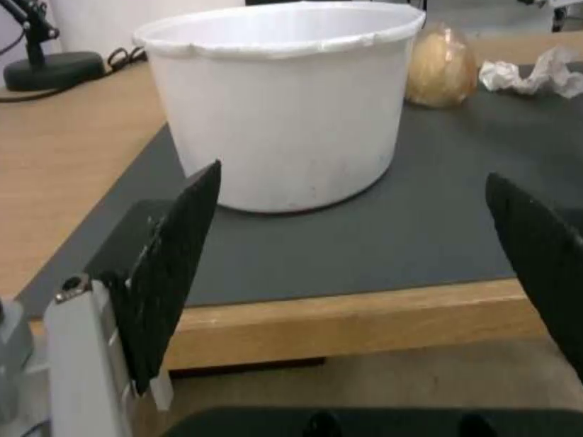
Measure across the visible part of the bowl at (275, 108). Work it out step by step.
Physical size ≈ 16.9 cm
Opposite edges: (166, 117), (403, 98)
Size in the image = √((403 - 166)² + (117 - 98)²) = 238 px
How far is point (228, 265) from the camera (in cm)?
20.5
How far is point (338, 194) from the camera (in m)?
0.240
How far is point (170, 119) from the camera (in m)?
0.244
